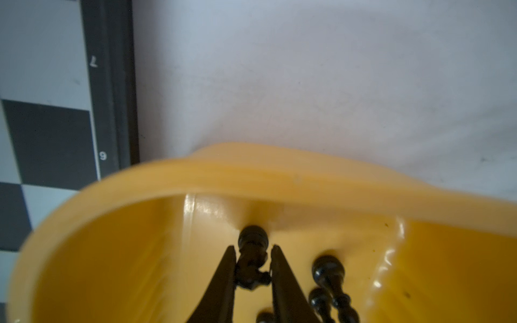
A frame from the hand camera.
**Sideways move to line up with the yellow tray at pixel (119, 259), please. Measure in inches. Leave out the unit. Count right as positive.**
-2.0

